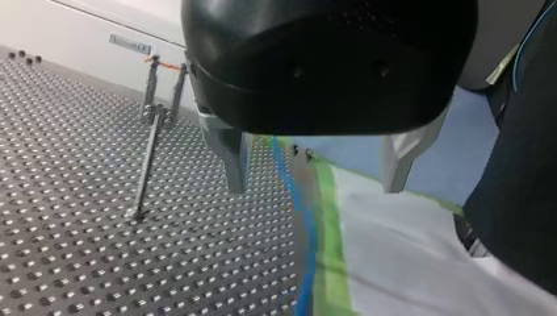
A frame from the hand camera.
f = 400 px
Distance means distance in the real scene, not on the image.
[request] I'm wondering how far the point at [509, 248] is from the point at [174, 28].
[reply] 112.2 centimeters
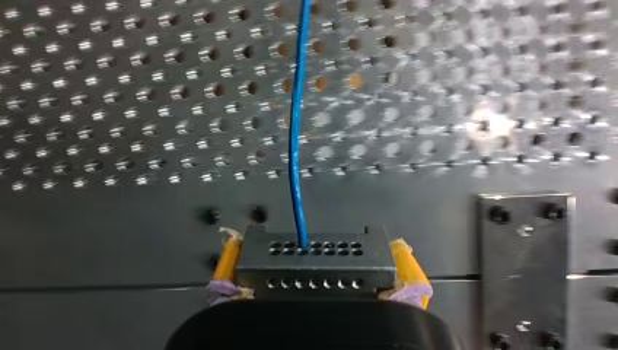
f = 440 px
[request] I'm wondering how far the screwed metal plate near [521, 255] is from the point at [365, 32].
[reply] 15.6 centimeters
